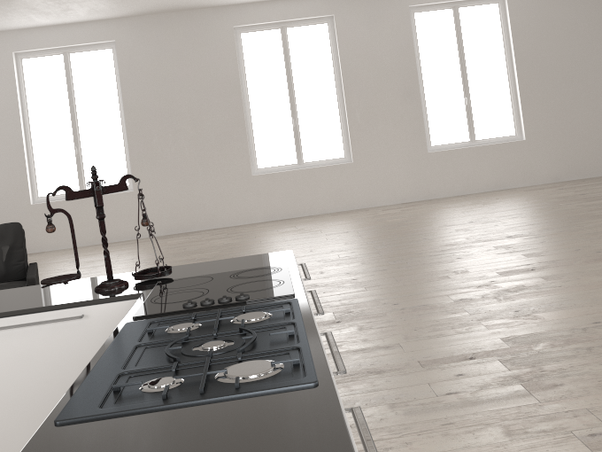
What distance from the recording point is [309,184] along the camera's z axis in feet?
45.0

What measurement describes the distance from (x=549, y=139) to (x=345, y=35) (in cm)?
410

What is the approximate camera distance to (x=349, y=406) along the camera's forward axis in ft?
13.5

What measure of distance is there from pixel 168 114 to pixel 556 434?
35.9ft

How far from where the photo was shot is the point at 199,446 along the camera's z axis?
137cm

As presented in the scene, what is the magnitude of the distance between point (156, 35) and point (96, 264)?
4469mm

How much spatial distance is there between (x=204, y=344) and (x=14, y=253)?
17.2 ft

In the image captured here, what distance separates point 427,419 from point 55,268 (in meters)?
8.32

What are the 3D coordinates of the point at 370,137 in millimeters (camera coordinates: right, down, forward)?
(1225, -1548, 13694)

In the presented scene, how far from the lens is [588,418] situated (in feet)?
11.6

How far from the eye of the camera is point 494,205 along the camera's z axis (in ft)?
38.6

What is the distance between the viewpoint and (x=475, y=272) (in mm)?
6989

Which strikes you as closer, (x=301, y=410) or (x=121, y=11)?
(x=301, y=410)

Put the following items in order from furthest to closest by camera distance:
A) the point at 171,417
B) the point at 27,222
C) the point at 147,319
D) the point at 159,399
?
the point at 27,222, the point at 147,319, the point at 159,399, the point at 171,417

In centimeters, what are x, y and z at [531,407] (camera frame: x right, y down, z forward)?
(107, 83, 376)

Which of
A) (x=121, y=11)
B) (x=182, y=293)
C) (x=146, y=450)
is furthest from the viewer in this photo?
(x=121, y=11)

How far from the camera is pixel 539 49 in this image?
13692 millimetres

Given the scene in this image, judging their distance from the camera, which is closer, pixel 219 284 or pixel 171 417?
pixel 171 417

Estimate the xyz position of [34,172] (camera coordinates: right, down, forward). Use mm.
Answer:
(-4608, -932, 13584)

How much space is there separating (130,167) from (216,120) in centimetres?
171

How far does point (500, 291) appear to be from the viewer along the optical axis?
6.16 m

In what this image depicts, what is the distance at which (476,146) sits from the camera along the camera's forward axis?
13.8 metres
